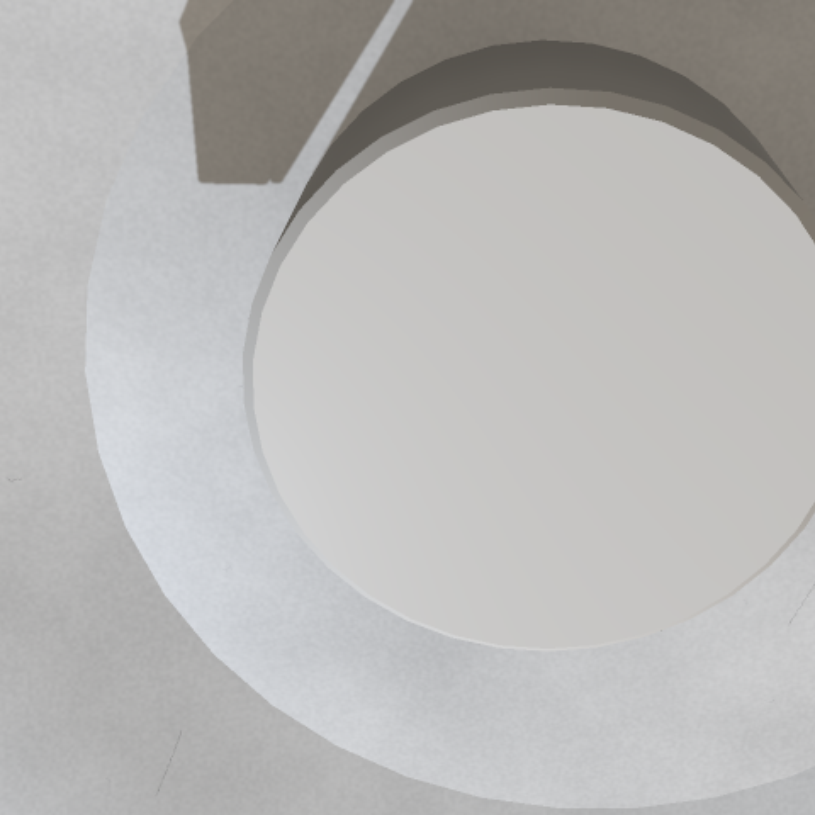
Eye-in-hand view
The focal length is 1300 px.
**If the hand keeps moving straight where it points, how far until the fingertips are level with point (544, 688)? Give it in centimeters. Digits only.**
5.5

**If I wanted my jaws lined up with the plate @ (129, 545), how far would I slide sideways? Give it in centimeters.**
left: 4.5

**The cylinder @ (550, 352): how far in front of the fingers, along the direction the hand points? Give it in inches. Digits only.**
1.1

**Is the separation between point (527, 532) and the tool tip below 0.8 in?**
Nope.

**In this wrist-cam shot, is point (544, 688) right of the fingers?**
Yep.

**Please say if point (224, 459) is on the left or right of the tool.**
left

